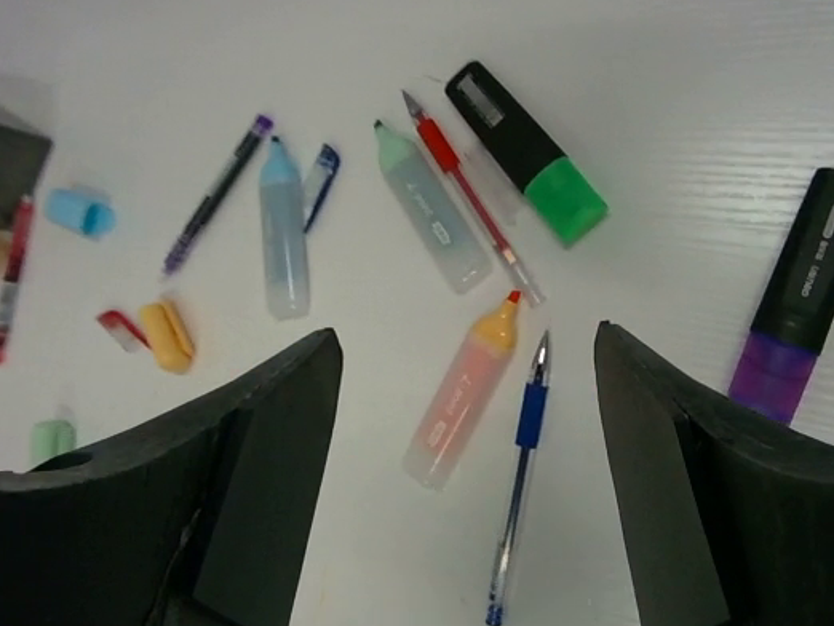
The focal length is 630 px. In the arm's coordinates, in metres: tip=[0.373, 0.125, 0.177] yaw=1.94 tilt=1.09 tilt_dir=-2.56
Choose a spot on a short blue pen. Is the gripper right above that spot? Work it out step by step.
Short blue pen: at (534, 404)
Going straight down, the gripper lands at: (601, 354)
Gap right in the image ≈ -0.031 m
Gap up in the image ≈ -0.022 m
Image right, in the arm's axes = (cos(yaw), sin(yaw)) = (cos(1.94), sin(1.94)) = (-0.361, 0.933)
Image up, in the arm's axes = (-sin(yaw), cos(yaw)) = (-0.933, -0.361)
Move = gap right × image right + gap up × image up = -0.031 × (-0.361, 0.933) + (-0.022) × (-0.933, -0.361) = (0.032, -0.021) m
Goal = tip + move = (0.373, 0.125) + (0.032, -0.021) = (0.405, 0.104) m
Distance to move = √(0.032² + (-0.021)²) = 0.038 m
Lined up (within 0.02 m)? 0.038 ≥ 0.02, so no
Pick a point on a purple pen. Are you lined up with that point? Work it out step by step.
Purple pen: at (799, 302)
Going straight down, the gripper lands at: (601, 354)
Gap right in the image ≈ 0.082 m
Gap up in the image ≈ 0.017 m
Image right, in the arm's axes = (cos(yaw), sin(yaw)) = (cos(1.94), sin(1.94)) = (-0.361, 0.933)
Image up, in the arm's axes = (-sin(yaw), cos(yaw)) = (-0.933, -0.361)
Move = gap right × image right + gap up × image up = 0.082 × (-0.361, 0.933) + 0.017 × (-0.933, -0.361) = (-0.045, 0.070) m
Goal = tip + move = (0.373, 0.125) + (-0.045, 0.070) = (0.328, 0.195) m
Distance to move = √((-0.045)² + 0.070²) = 0.083 m
Lined up (within 0.02 m)? 0.083 ≥ 0.02, so no
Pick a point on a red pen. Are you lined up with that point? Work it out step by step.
Red pen: at (23, 222)
Going straight down, the gripper lands at: (601, 354)
Gap right in the image ≈ -0.401 m
Gap up in the image ≈ 0.098 m
Image right, in the arm's axes = (cos(yaw), sin(yaw)) = (cos(1.94), sin(1.94)) = (-0.361, 0.933)
Image up, in the arm's axes = (-sin(yaw), cos(yaw)) = (-0.933, -0.361)
Move = gap right × image right + gap up × image up = -0.401 × (-0.361, 0.933) + 0.098 × (-0.933, -0.361) = (0.053, -0.410) m
Goal = tip + move = (0.373, 0.125) + (0.053, -0.410) = (0.426, -0.285) m
Distance to move = √(0.053² + (-0.410)²) = 0.413 m
Lined up (within 0.02 m)? 0.413 ≥ 0.02, so no
